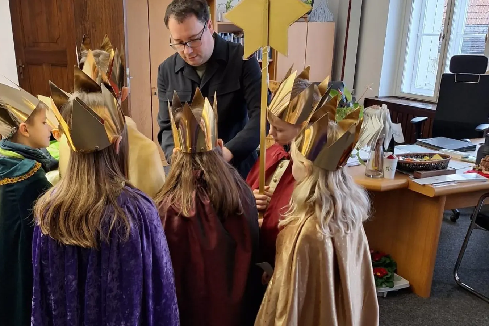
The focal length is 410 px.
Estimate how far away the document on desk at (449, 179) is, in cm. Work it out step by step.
Edges: (412, 181), (483, 176)
Physical span ≈ 36.0 cm
Span in the image = √((483 - 412)² + (181 - 176)²) = 71 px
Depth = focal length · physical span / span in the image = 410 · 36.0 / 71 = 207.9 cm
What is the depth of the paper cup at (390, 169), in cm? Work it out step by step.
Edges: (389, 157), (388, 178)
Physical span ≈ 10.7 cm
Span in the image = √((389 - 388)² + (178 - 157)²) = 21 px
Depth = focal length · physical span / span in the image = 410 · 10.7 / 21 = 208.9 cm
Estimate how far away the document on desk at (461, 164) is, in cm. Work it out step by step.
Edges: (448, 162), (471, 168)
Physical span ≈ 13.4 cm
Span in the image = √((471 - 448)² + (168 - 162)²) = 24 px
Depth = focal length · physical span / span in the image = 410 · 13.4 / 24 = 228.9 cm
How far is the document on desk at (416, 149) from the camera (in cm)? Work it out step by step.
Edges: (394, 152), (438, 151)
Physical span ≈ 27.0 cm
Span in the image = √((438 - 394)² + (152 - 151)²) = 44 px
Depth = focal length · physical span / span in the image = 410 · 27.0 / 44 = 251.6 cm
